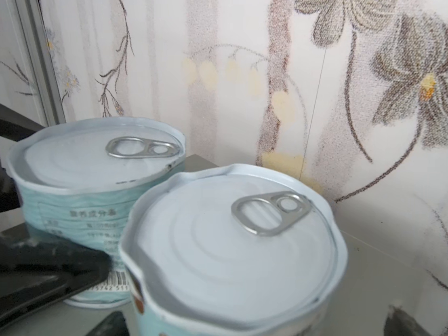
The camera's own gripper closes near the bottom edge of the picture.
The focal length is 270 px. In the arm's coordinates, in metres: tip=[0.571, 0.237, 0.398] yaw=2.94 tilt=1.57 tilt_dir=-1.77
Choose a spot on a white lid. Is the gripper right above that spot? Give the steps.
White lid: pixel (228, 276)
Spot straight below the gripper: (253, 328)
Offset right in the image ≈ -0.010 m
Offset up in the image ≈ -0.004 m
Image right, in the arm's axes = (cos(yaw), sin(yaw)) = (cos(2.94), sin(2.94)) = (-0.980, 0.200)
Image up, in the arm's axes = (-sin(yaw), cos(yaw)) = (-0.200, -0.980)
Move = offset right · image right + offset up · image up = -0.010 · (-0.980, 0.200) + (-0.004) · (-0.200, -0.980) = (0.011, 0.002) m
Goal = tip + move = (0.571, 0.237) + (0.011, 0.002) = (0.582, 0.239) m
Length of the move = √(0.011² + 0.002²) = 0.011 m
Lined up (within 0.02 m)? 0.011 < 0.02, so yes
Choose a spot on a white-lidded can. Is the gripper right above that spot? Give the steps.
White-lidded can: pixel (83, 168)
Spot straight below the gripper: (253, 328)
Offset right in the image ≈ -0.076 m
Offset up in the image ≈ 0.045 m
Image right, in the arm's axes = (cos(yaw), sin(yaw)) = (cos(2.94), sin(2.94)) = (-0.980, 0.200)
Image up, in the arm's axes = (-sin(yaw), cos(yaw)) = (-0.200, -0.980)
Move = offset right · image right + offset up · image up = -0.076 · (-0.980, 0.200) + 0.045 · (-0.200, -0.980) = (0.065, -0.059) m
Goal = tip + move = (0.571, 0.237) + (0.065, -0.059) = (0.636, 0.178) m
Length of the move = √(0.065² + (-0.059)²) = 0.088 m
Lined up (within 0.02 m)? 0.088 ≥ 0.02, so no
